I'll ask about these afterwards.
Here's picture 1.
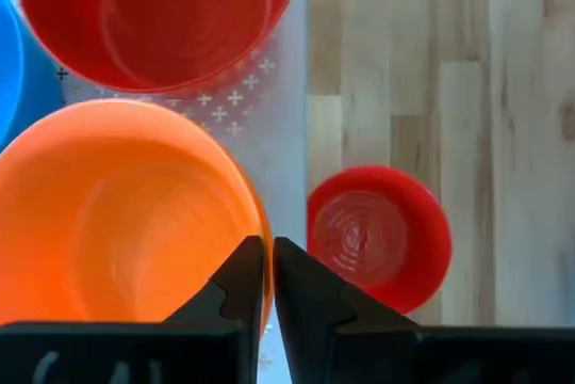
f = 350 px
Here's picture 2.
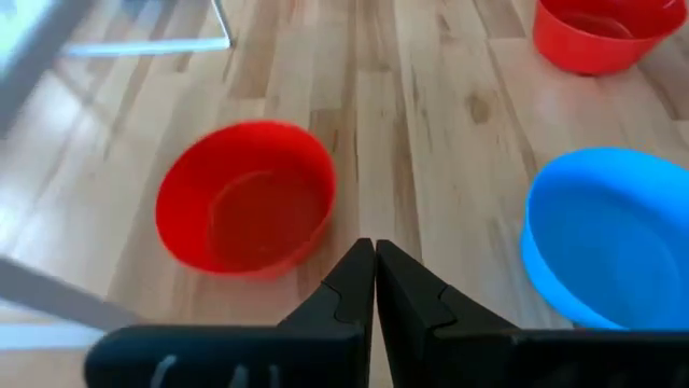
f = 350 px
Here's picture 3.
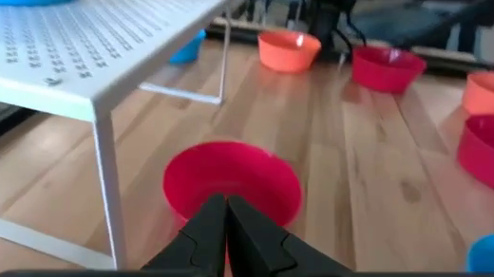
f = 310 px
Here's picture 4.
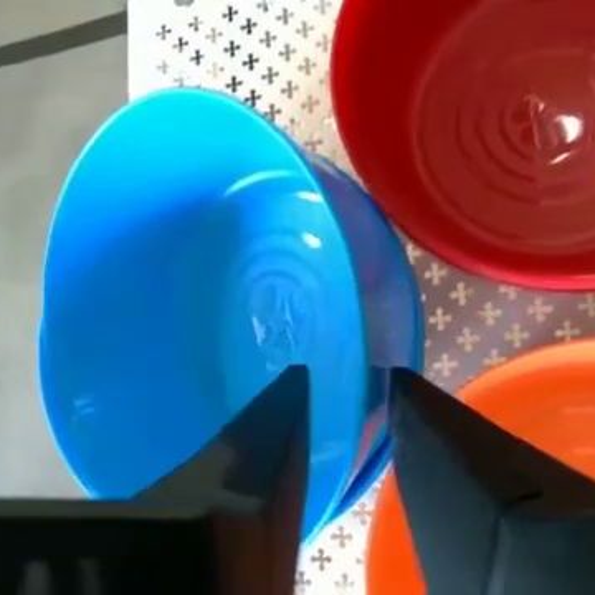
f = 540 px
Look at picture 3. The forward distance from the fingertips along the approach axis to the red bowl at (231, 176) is 199 millimeters.
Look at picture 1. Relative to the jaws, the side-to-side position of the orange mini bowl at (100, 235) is 70 millimeters to the left.
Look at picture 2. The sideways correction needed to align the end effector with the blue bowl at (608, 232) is 173 millimeters to the right.
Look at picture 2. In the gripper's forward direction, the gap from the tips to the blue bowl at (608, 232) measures 123 millimeters.
